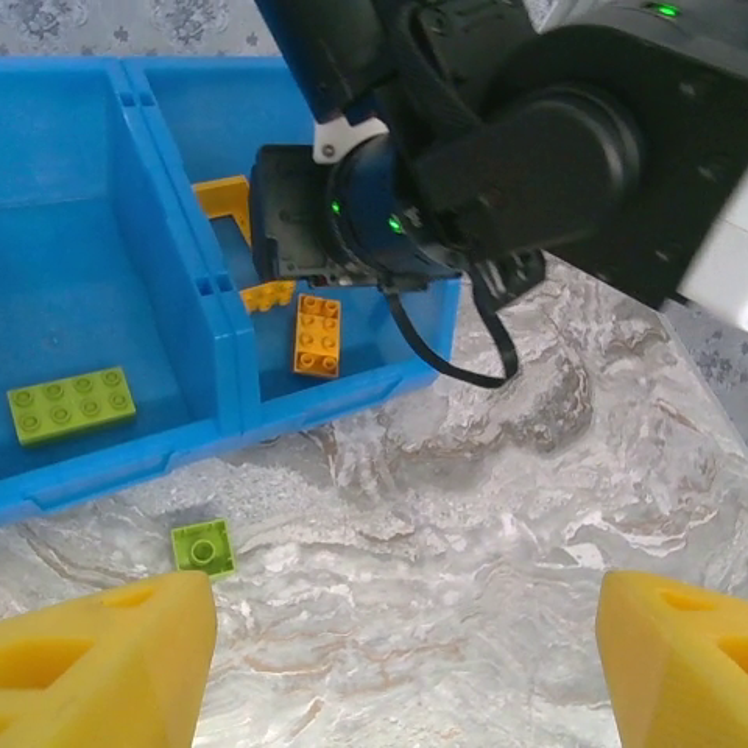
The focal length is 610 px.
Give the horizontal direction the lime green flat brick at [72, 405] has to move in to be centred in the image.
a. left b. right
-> b
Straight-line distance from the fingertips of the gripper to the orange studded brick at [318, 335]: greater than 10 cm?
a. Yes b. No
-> a
